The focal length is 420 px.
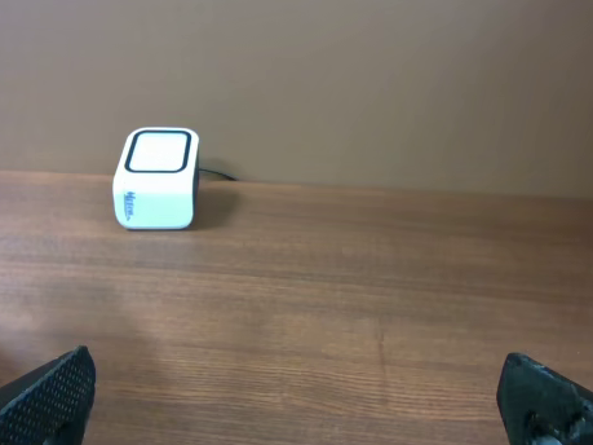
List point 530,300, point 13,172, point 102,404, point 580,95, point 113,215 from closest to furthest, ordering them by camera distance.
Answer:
point 102,404 < point 530,300 < point 113,215 < point 580,95 < point 13,172

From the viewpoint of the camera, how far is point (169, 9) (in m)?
0.526

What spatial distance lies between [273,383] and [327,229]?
0.240 metres

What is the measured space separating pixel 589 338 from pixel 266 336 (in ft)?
0.927

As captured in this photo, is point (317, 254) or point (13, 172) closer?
point (317, 254)

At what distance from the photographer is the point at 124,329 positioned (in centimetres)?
34.9

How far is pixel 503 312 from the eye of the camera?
391 mm

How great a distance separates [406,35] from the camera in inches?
20.90

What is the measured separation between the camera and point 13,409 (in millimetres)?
69

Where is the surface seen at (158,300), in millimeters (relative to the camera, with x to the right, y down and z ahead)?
(-127, 72, 384)

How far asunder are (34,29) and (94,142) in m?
0.161

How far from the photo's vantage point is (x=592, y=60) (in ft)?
1.765

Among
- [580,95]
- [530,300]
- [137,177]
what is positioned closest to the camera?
[530,300]

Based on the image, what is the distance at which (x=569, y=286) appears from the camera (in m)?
0.432

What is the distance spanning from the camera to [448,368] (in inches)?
12.88

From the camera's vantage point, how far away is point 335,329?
361mm

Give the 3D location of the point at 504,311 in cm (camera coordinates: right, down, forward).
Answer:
(19.5, 8.3, 39.1)

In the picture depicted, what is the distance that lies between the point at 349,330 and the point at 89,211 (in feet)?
1.202

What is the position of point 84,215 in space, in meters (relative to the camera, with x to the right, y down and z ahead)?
(-0.265, -0.009, 0.521)

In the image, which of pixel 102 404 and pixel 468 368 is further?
pixel 468 368

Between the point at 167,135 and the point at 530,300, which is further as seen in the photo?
the point at 167,135

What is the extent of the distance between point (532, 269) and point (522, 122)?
236mm

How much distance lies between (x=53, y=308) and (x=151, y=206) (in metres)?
0.153
